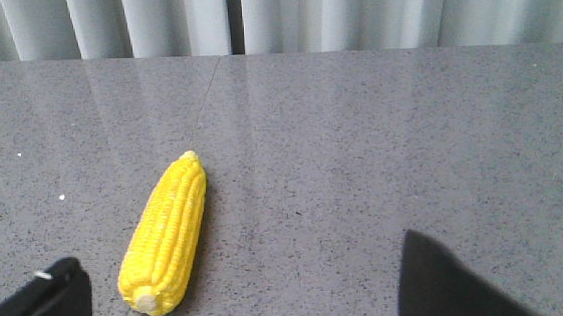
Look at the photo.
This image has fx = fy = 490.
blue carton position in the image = Not in frame
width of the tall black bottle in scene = Can't see any tall black bottle
corn pixel = <167, 231>
